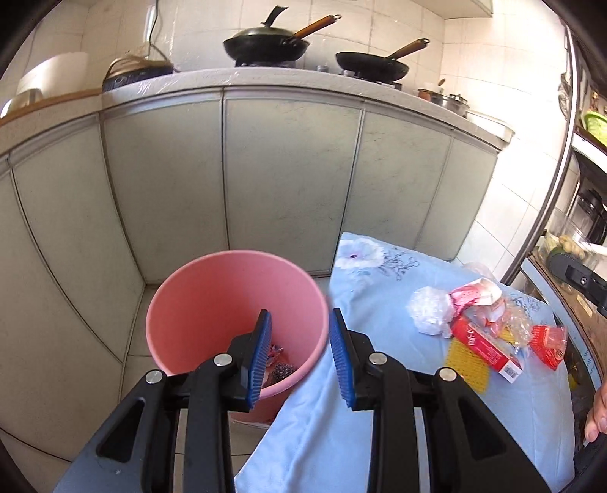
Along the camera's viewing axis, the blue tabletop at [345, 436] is 0.17 m out.
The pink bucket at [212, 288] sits 0.35 m from the camera.
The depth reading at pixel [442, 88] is 0.86 m.
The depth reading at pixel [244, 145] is 0.59 m.
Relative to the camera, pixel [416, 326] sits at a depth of 0.28 m.
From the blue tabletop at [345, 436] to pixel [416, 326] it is 0.18 m.
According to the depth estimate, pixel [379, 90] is 0.53 m from the camera.
